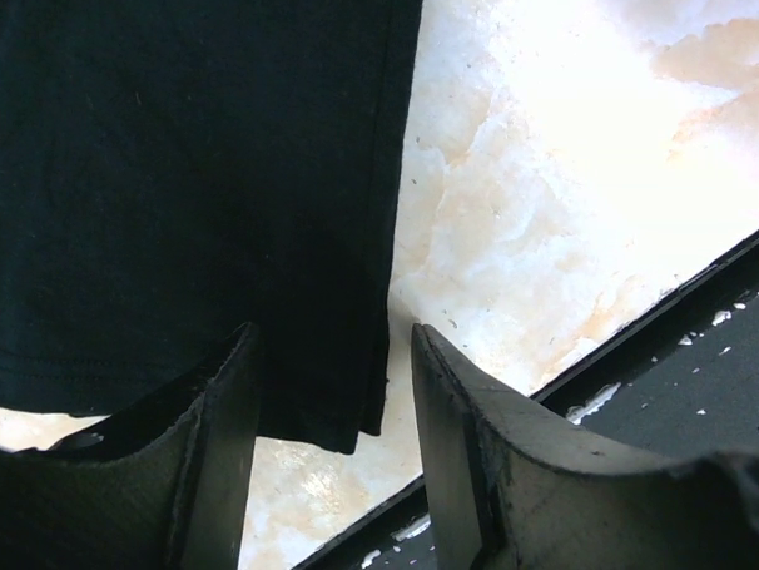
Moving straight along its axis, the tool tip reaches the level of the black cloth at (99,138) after 4 centimeters.
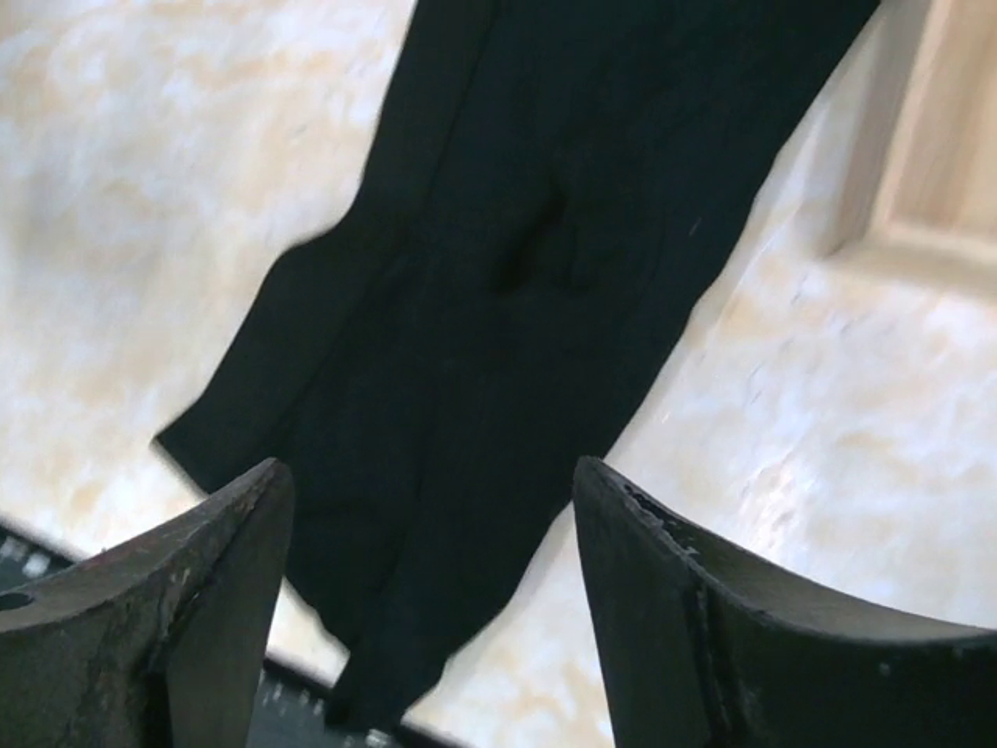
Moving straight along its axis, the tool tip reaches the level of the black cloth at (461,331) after 12 centimeters.
